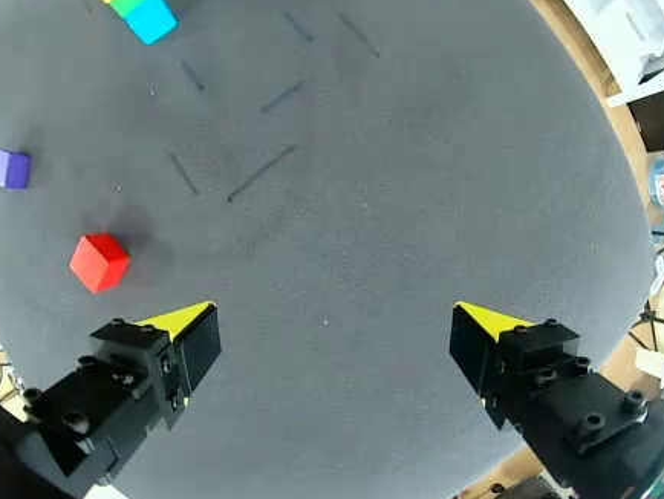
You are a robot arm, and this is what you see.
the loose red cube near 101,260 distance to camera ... 178 millimetres.
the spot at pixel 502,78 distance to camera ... 203 millimetres.
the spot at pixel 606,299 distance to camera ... 239 millimetres.
